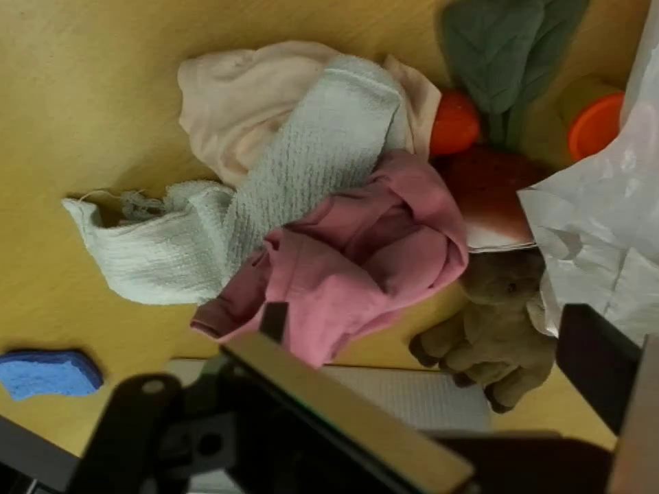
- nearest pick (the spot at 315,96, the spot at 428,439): spot at 428,439
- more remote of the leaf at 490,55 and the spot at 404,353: spot at 404,353
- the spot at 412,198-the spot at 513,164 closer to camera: spot at 412,198
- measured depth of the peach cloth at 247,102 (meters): 0.336
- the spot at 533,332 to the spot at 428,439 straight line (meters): 0.400
